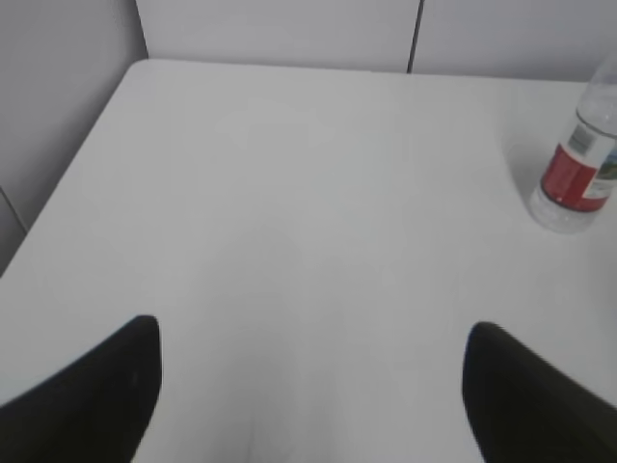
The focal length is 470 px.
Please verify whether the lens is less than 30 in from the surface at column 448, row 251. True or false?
True

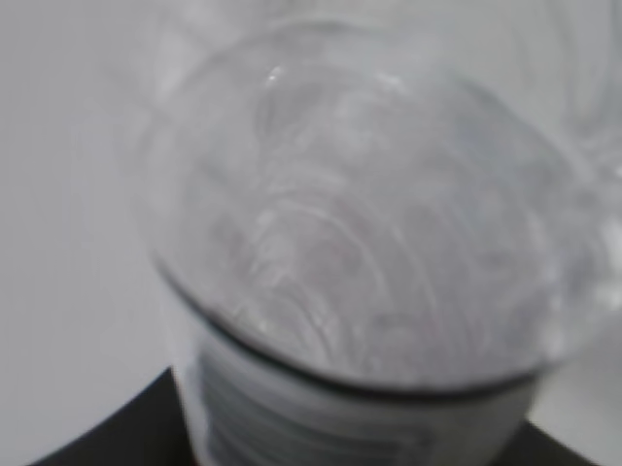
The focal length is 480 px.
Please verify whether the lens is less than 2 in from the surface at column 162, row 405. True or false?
False

